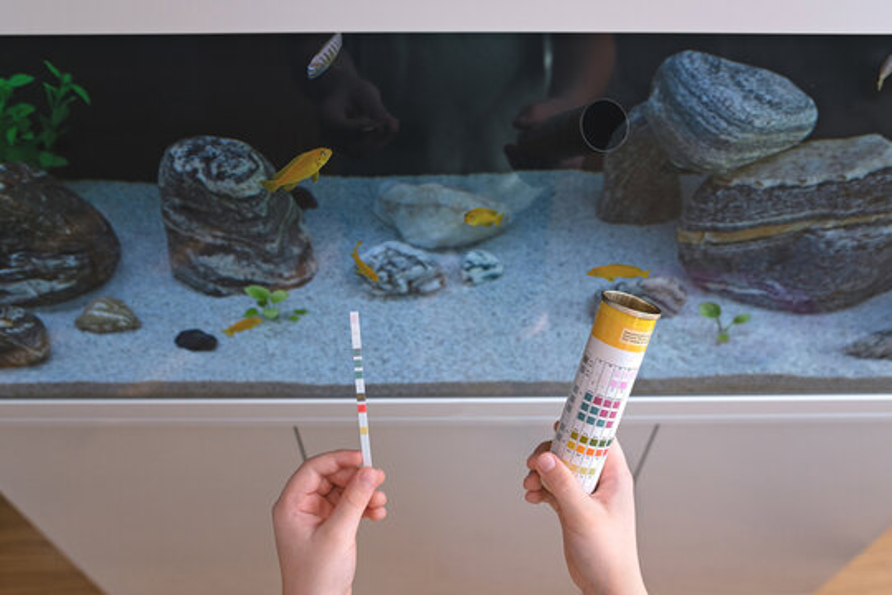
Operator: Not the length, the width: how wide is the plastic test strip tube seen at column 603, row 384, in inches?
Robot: 1 in, roughly.
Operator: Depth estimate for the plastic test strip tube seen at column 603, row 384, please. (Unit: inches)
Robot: That's 12 in.
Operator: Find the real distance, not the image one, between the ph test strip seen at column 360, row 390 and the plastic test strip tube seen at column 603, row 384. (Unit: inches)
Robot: I get 5 in.
